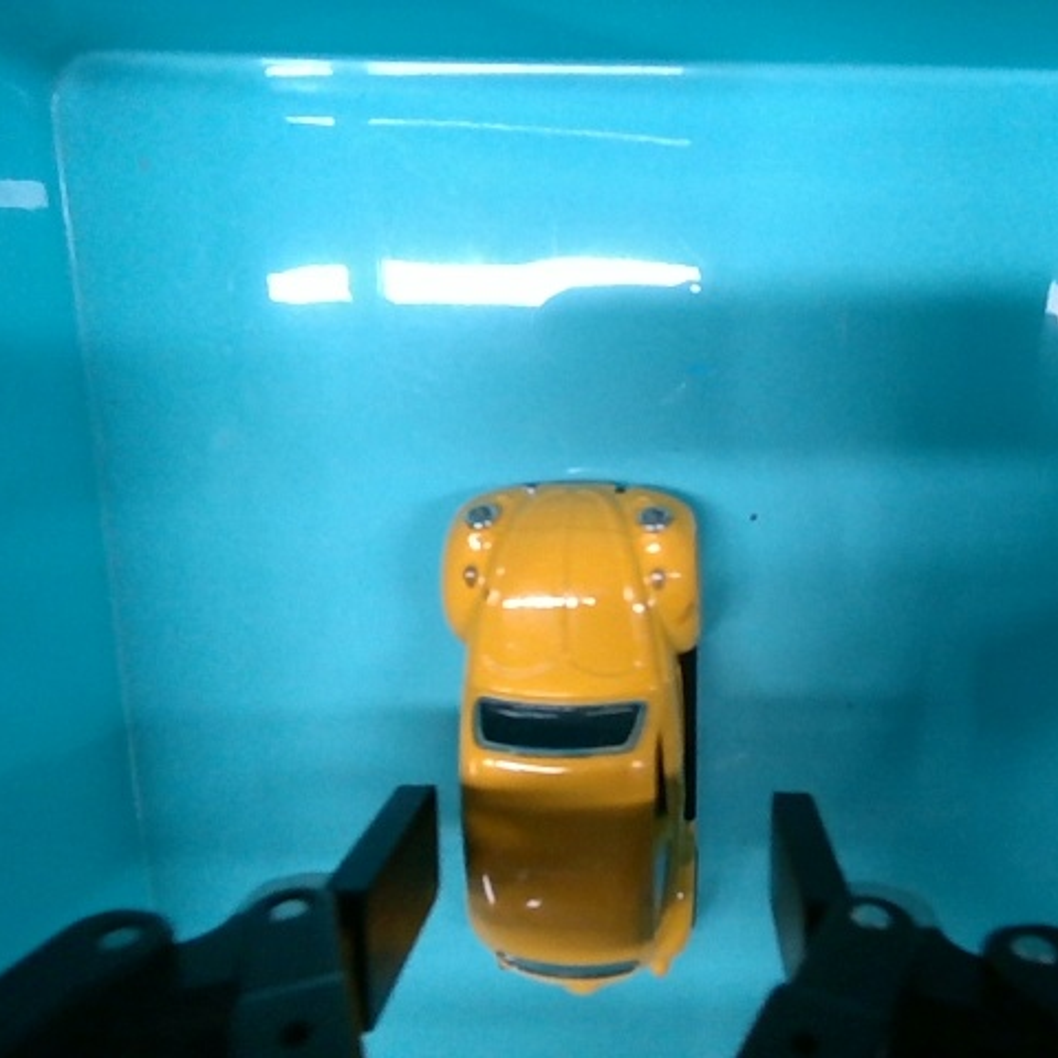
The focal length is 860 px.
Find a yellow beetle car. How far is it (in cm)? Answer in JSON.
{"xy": [578, 739], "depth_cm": 14.4}
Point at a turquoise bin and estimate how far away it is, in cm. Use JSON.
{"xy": [937, 441], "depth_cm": 16.6}
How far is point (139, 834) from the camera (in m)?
0.193
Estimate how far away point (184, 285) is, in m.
0.165
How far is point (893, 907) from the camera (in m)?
0.114
